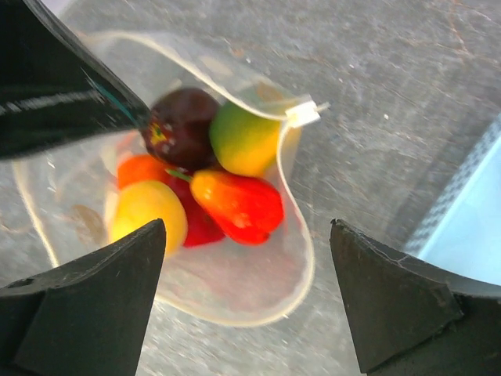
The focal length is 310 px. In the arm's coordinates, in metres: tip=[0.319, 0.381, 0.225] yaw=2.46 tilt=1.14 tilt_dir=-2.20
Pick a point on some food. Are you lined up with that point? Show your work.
Food: pixel (176, 133)
Spot straight below the gripper: (262, 240)
Gap right in the image ≈ -0.068 m
Gap up in the image ≈ 0.085 m
Image right, in the arm's axes = (cos(yaw), sin(yaw)) = (cos(2.46), sin(2.46)) = (-0.777, 0.630)
Image up, in the arm's axes = (-sin(yaw), cos(yaw)) = (-0.630, -0.777)
Move = gap right * image right + gap up * image up = -0.068 * (-0.777, 0.630) + 0.085 * (-0.630, -0.777) = (-0.001, -0.109) m
Goal = tip + move = (0.319, 0.381) + (-0.001, -0.109) = (0.318, 0.272) m
Distance to move = sqrt((-0.001)^2 + (-0.109)^2) = 0.109 m
Lined up (within 0.02 m)? 0.109 >= 0.02, so no
